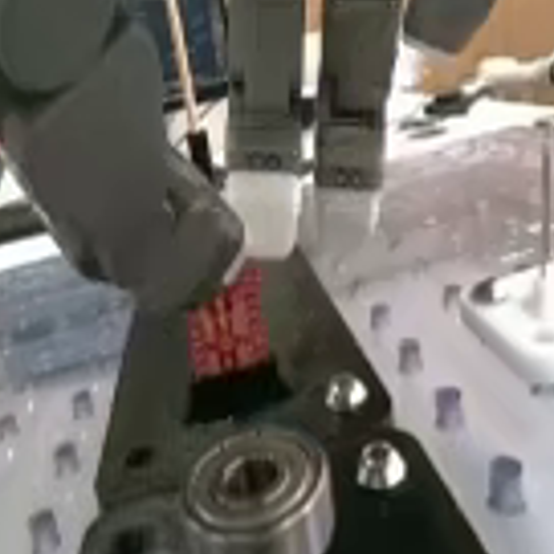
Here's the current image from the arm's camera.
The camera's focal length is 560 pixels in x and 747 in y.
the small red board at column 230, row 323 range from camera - 0.14 meters
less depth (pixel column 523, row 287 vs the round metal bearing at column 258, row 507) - the round metal bearing at column 258, row 507
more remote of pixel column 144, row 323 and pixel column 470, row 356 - pixel column 144, row 323
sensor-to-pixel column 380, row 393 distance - 0.13 meters
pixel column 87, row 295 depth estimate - 0.27 meters
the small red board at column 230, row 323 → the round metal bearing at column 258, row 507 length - 0.06 meters
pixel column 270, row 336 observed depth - 0.17 meters
